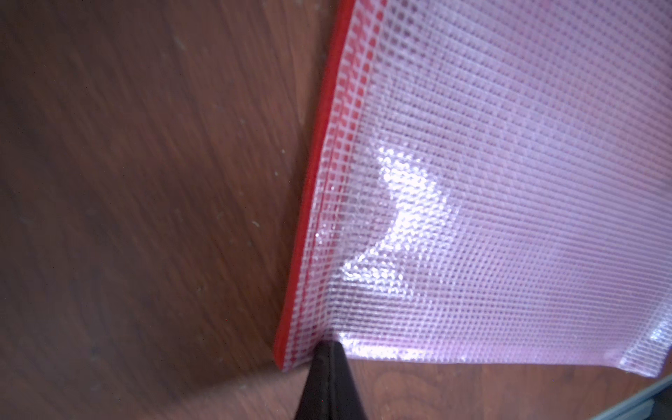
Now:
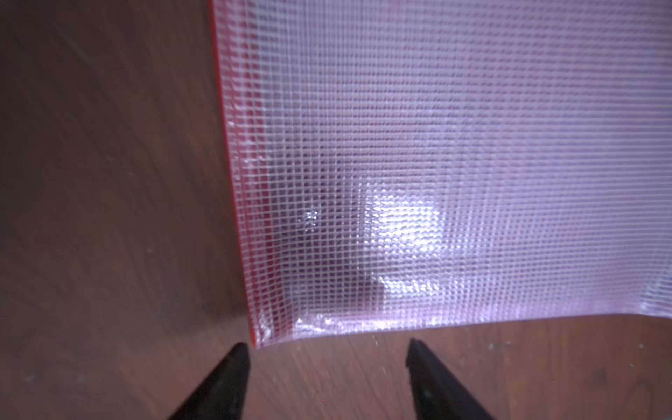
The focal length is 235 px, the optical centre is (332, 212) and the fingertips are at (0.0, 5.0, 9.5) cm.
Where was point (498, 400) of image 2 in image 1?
[474, 410]
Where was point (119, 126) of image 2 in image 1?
out of view
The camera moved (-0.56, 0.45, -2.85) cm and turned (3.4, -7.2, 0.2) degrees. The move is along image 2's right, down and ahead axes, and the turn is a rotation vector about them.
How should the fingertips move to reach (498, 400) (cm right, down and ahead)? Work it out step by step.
Same point in image 1: (474, 410)
Lens distortion: small
With the camera's turn undone = (474, 410) rotated by (-3.4, 7.2, -0.2) degrees = (529, 455)
Shift in y = 455 - 400 = 55 px
Pixels from centre = 455 - 212 = 243 px
Depth = (focal length * move down - pixels from centre * move ahead) / shift = (235 * 0.45 - 243 * (-2.85)) / 55 = (105.75 - (-692.55)) / 55 = 798.3 / 55 = 14.5 cm
Right of the camera ≈ 10.3 cm
Down from the camera ≈ 10.9 cm
From the fingertips = (right, down, depth) - fingertips = (10.3, 10.9, 14.5) - (0.0, 5.0, 9.5) = (10.3, 5.9, 5.0) cm
Is that point where the fingertips would close? no
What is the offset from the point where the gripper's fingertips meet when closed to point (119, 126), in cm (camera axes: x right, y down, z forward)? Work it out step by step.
Same point in image 1: out of view, so can't triangulate
Estimated depth ≈ 8.8 cm
Right of the camera = (x - centre x) * depth / focal length = (119 - 332) * 8.8 / 235 = -8.0 cm
Down from the camera = (y - centre y) * depth / focal length = (126 - 212) * 8.8 / 235 = -3.2 cm
From the fingertips = (right, down, depth) - fingertips = (-8.0, -3.2, 8.8) - (0.0, 5.0, 9.5) = (-8.0, -8.2, -0.7) cm
Is that point where the fingertips would close? no
